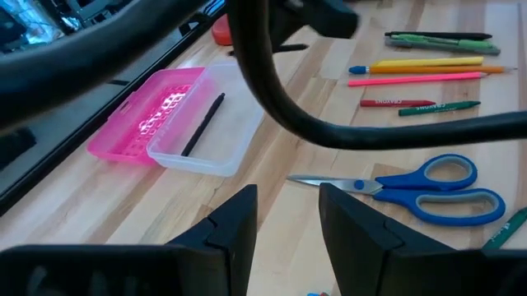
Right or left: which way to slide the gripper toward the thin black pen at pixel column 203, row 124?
Left.
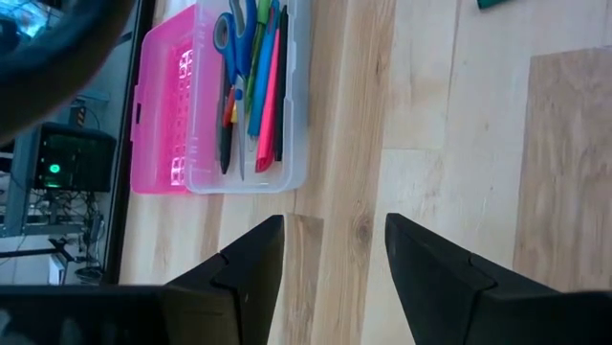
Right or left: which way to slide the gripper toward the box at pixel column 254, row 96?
Left.
